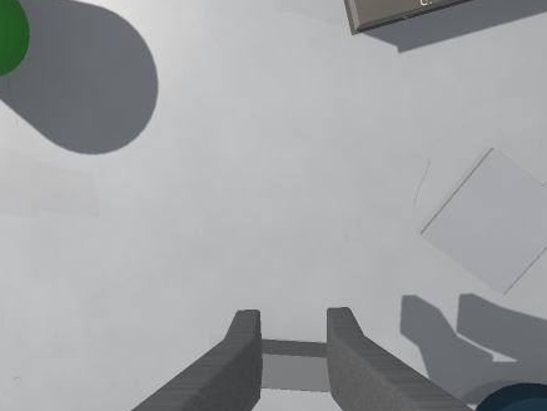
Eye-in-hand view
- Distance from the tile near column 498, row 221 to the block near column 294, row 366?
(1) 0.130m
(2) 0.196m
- 1
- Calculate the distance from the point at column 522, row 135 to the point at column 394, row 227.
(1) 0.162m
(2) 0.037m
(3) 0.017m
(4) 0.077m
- 4
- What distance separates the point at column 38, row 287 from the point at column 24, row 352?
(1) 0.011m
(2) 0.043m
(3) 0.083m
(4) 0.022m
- 2
